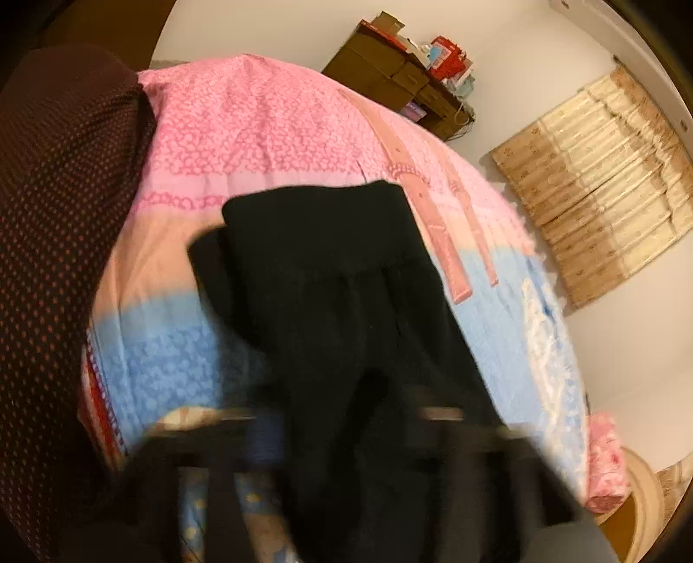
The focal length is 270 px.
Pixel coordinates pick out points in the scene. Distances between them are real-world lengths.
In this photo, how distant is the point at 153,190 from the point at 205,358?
0.073m

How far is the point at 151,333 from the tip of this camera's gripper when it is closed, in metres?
0.089

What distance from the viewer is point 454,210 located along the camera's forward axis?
0.844 ft

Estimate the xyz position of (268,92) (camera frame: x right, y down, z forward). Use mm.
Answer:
(-59, -168, 166)

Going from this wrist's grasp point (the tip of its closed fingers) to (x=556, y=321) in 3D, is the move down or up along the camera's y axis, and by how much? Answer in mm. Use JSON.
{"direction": "down", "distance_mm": 46}

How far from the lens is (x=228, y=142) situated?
0.401 ft

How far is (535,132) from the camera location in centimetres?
141.4

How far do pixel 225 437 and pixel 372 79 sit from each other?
70.72 inches

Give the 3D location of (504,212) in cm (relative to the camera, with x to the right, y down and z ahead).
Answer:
(33.2, -16.5, 43.8)

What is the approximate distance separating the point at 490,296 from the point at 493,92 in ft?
8.473

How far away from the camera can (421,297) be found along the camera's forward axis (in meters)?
0.146

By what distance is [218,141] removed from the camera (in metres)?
0.117

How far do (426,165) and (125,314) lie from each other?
29.2cm

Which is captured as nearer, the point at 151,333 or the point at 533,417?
the point at 151,333

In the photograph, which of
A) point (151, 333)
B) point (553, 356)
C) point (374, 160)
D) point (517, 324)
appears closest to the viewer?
point (151, 333)

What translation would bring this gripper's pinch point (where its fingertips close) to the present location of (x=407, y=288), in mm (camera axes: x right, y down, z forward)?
(38, -38, 15)

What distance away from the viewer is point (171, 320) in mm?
82

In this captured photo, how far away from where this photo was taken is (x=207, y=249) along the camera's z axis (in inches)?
3.86

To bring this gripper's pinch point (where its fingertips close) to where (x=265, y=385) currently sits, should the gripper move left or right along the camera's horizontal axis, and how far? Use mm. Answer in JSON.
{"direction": "left", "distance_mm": 29}

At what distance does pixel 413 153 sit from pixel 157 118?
0.784ft

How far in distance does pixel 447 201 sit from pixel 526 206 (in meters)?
2.089

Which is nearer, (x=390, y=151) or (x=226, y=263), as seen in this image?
(x=226, y=263)

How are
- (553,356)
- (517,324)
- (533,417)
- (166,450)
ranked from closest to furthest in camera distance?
(166,450), (533,417), (517,324), (553,356)

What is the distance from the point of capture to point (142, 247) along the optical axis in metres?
0.080

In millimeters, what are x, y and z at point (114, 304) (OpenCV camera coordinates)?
(-80, 3, 69)

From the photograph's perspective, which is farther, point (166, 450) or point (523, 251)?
point (523, 251)

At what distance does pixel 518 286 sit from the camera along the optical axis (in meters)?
0.346
